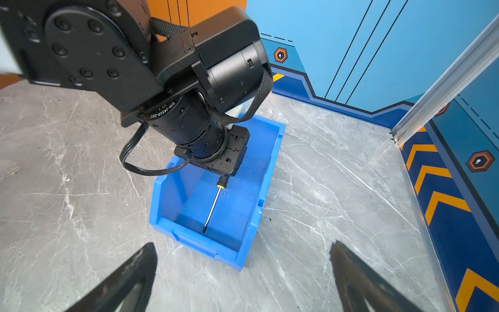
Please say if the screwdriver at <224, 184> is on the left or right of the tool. Left
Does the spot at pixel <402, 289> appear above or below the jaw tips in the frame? Below
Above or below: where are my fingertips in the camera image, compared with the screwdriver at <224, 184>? Below
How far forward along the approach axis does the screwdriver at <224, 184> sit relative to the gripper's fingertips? Approx. 6.1 in
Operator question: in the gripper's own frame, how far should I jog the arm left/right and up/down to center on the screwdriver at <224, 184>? Left by 1.1 in, down by 3.0 in
